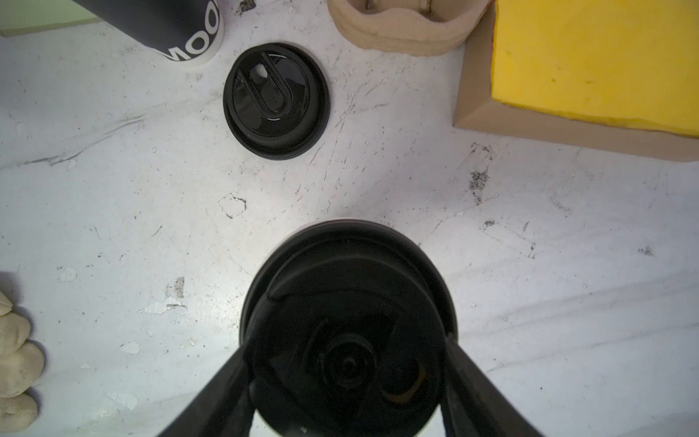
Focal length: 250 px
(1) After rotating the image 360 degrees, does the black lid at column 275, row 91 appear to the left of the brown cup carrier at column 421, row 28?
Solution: yes
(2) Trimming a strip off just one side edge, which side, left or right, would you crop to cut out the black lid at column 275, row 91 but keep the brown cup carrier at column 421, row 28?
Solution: left
